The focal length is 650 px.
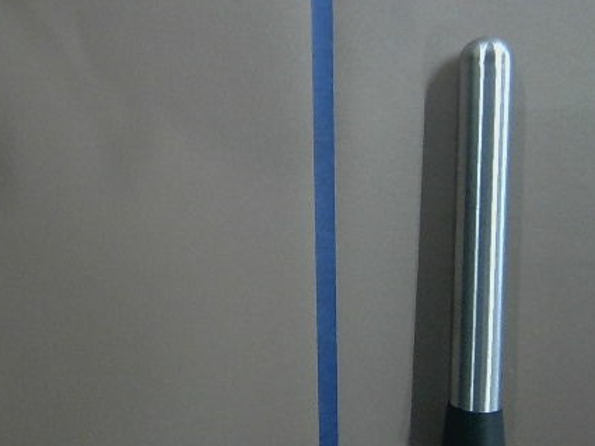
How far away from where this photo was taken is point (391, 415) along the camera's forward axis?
1.107 feet

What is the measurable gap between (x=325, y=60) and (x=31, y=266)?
0.569ft

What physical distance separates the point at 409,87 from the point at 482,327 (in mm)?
119

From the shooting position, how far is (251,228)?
0.32 m

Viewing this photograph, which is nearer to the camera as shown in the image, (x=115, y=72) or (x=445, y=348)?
(x=115, y=72)

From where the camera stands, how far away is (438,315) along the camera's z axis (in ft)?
1.09

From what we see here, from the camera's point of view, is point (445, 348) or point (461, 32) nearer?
point (461, 32)

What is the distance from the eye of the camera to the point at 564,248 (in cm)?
33.2

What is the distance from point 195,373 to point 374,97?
0.533 feet

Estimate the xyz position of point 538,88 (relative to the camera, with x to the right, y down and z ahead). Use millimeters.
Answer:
(115, -64, 319)

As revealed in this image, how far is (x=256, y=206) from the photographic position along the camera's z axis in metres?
0.32

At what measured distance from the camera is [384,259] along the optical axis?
0.33 m

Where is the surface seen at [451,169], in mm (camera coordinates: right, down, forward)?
(74, -26, 321)

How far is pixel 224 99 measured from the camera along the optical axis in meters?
0.31

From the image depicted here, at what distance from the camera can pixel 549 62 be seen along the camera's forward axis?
31.8 cm

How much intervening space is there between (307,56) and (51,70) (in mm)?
121

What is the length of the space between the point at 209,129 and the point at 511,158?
0.15m

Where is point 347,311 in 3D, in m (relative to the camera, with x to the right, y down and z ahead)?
(0.025, 0.044, 0.327)

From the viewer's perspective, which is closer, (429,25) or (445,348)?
(429,25)

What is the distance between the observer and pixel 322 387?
1.089 feet

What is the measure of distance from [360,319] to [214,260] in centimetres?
7.8
